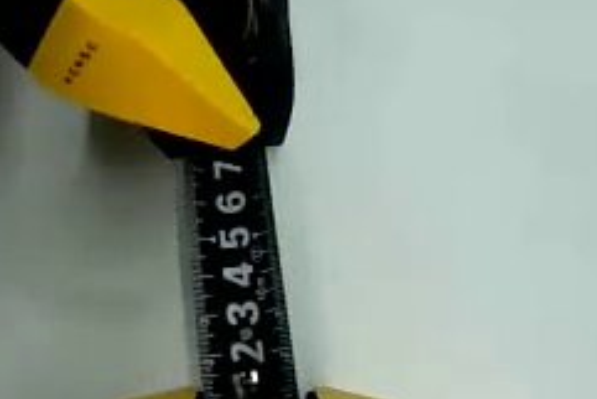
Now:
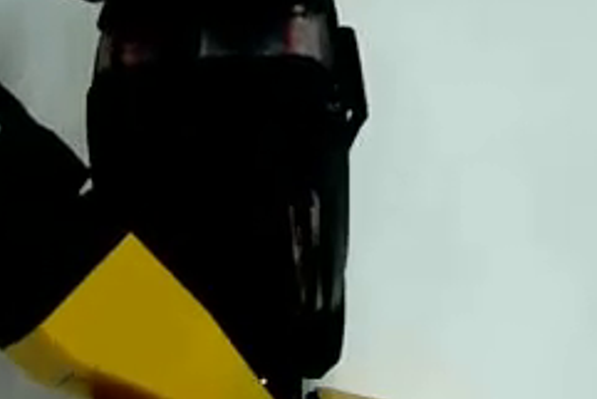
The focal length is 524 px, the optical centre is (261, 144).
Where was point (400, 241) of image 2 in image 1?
[346, 48]
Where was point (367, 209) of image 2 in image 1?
[317, 25]
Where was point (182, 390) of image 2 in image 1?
[157, 59]
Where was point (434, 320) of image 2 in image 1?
[382, 109]
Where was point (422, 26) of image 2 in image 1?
out of view
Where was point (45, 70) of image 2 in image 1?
out of view
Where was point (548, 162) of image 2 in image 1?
out of view
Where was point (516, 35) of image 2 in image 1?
out of view
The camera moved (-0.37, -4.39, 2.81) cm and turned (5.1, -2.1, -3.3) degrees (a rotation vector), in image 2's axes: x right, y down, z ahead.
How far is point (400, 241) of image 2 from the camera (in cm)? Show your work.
Same point in image 1: (346, 48)
Lens distortion: small
With the camera's turn undone = (346, 48) rotated by (-5.1, 2.1, 3.3) degrees = (369, 101)
Parallax in y = 101 - 241 = -140 px
Pixels from centre = 101 - 144 = -43 px
Depth = (focal length * move down - pixels from centre * move ahead) / parallax = (524 * (-4.39) - (-43) * 2.81) / (-140) = (-2300.36 - (-120.83)) / (-140) = -2179.53 / (-140) = 15.6 cm
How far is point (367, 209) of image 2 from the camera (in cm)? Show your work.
Same point in image 1: (317, 25)
Lens distortion: small
With the camera's turn undone = (317, 25) rotated by (-5.1, 2.1, 3.3) degrees = (341, 77)
Parallax in y = 77 - 209 = -132 px
Pixels from centre = 77 - 144 = -67 px
Depth = (focal length * move down - pixels from centre * move ahead) / parallax = (524 * (-4.39) - (-67) * 2.81) / (-132) = (-2300.36 - (-188.27)) / (-132) = -2112.09 / (-132) = 16.0 cm
